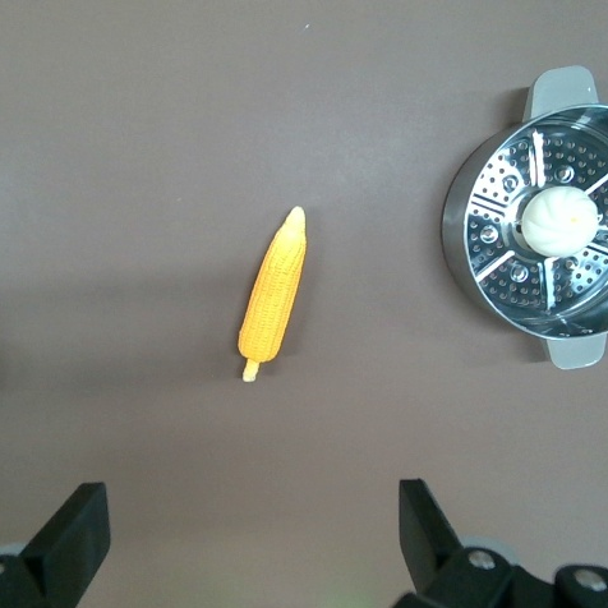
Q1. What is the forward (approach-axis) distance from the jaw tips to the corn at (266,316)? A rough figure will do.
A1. 16 in

